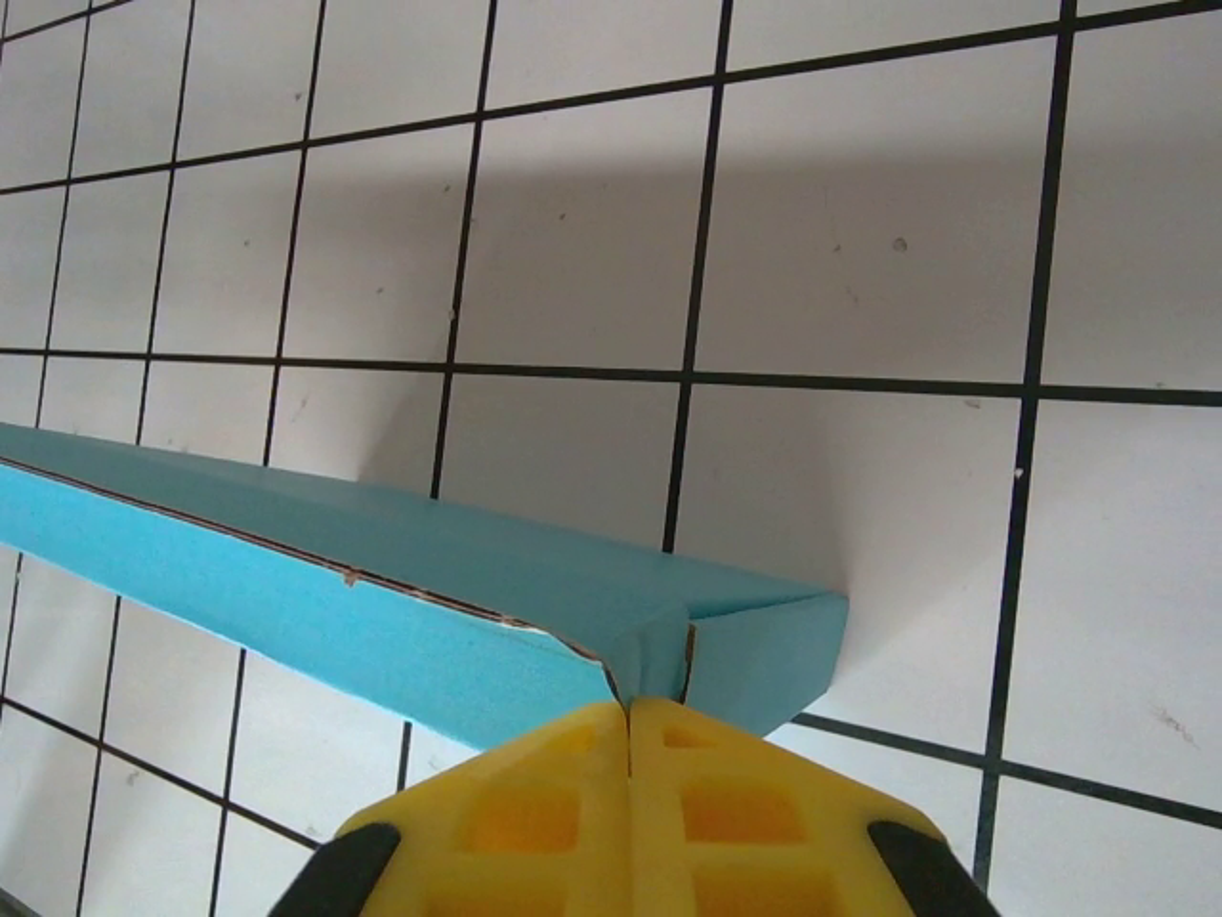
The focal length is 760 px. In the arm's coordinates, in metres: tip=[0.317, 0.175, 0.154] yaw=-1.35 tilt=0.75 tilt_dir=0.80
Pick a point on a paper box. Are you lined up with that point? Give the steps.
Paper box: pixel (478, 621)
Spot straight below the gripper: (792, 670)
Offset right in the picture: about -0.025 m
Offset up in the picture: about 0.015 m
Picture right, in the arm's axes = (cos(yaw), sin(yaw)) = (cos(-1.35), sin(-1.35)) = (0.219, -0.976)
Picture up, in the arm's axes = (-sin(yaw), cos(yaw)) = (0.976, 0.219)
Move = offset right * picture right + offset up * picture up = -0.025 * (0.219, -0.976) + 0.015 * (0.976, 0.219) = (0.009, 0.028) m
Goal = tip + move = (0.317, 0.175) + (0.009, 0.028) = (0.326, 0.203) m
Length of the move = sqrt(0.009^2 + 0.028^2) = 0.029 m
Lined up (within 0.02 m)? 0.029 >= 0.02, so no
